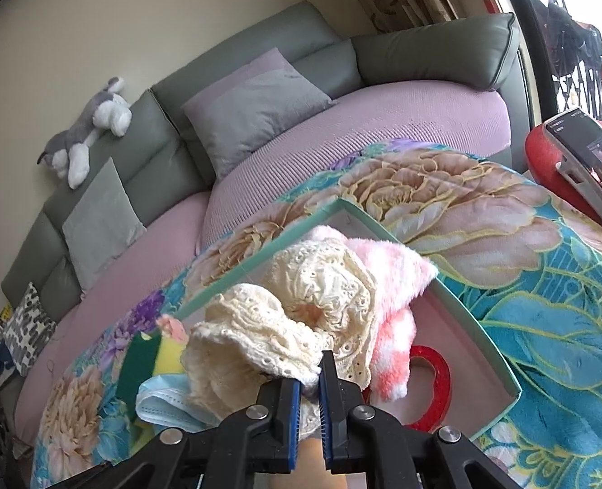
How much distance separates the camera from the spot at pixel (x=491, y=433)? 0.096 metres
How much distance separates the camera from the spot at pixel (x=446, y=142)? 0.482 metres
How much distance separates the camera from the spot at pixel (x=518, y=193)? 0.183 metres
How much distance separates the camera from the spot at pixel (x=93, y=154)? 0.909 metres
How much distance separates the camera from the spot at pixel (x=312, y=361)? 0.102 metres
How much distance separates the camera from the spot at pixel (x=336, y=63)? 0.907 metres
